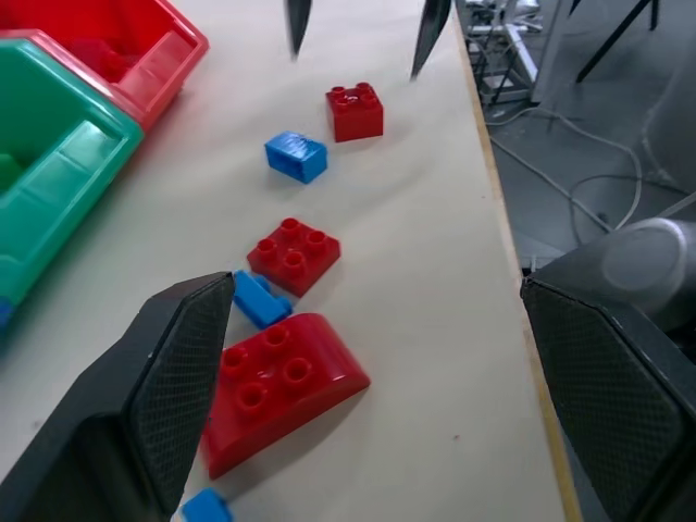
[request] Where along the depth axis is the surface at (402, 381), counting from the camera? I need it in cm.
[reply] 15.4 centimetres
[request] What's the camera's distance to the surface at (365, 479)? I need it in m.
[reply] 0.134 metres
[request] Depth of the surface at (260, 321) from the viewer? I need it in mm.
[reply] 176 millimetres
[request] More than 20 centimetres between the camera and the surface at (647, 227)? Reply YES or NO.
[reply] YES
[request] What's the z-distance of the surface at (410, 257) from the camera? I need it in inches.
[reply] 7.8 inches
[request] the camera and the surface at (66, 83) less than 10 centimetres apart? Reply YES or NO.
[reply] NO
